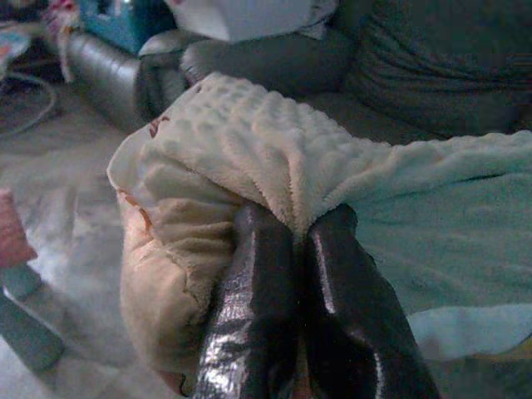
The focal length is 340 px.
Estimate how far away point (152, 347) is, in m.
0.077
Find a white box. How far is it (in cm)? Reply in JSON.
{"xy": [231, 21], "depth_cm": 90.7}
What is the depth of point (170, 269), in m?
0.086
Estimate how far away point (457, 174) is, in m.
0.122
